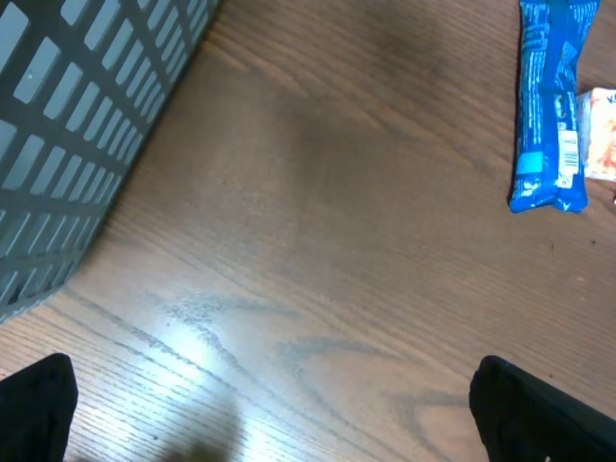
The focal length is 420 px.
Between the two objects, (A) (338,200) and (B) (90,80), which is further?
(A) (338,200)

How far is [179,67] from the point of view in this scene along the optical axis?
33.2 centimetres

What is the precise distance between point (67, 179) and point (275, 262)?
184 mm

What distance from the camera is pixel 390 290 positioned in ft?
1.235

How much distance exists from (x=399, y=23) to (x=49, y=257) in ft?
1.159

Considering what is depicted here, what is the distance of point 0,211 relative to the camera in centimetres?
17.7

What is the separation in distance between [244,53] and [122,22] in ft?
0.602

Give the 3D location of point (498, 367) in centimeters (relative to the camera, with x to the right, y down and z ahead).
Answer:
(3.9, 2.8, 8.9)

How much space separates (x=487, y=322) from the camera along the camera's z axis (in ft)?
1.266

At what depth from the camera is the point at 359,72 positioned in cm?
38.3

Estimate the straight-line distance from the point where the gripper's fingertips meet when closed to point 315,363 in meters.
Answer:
0.282

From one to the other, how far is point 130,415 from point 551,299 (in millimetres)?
386

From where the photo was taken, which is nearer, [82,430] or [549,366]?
[82,430]

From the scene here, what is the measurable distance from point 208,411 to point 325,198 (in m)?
0.211

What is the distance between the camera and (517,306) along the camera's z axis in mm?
390

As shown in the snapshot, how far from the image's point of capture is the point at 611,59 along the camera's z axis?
0.414 m

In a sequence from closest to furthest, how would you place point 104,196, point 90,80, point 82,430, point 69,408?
1. point 69,408
2. point 90,80
3. point 104,196
4. point 82,430

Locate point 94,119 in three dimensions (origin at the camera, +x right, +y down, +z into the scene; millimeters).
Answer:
(-121, -63, 225)

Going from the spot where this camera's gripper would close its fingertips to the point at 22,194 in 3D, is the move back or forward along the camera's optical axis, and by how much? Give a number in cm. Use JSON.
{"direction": "forward", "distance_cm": 9.1}

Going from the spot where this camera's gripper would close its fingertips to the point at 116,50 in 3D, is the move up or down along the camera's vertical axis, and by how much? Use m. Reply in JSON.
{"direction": "up", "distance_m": 0.128}

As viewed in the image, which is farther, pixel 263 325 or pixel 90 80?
pixel 263 325

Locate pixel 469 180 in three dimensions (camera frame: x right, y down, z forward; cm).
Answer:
(14.4, -4.6, 39.1)

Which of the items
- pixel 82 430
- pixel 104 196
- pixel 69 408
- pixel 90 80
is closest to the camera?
pixel 69 408

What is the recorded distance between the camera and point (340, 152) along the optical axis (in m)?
0.377

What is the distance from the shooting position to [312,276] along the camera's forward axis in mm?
368

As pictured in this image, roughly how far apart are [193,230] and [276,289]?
0.292 ft

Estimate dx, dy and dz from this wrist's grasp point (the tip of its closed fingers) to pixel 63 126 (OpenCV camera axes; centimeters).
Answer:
(-11.0, -8.5, 9.9)
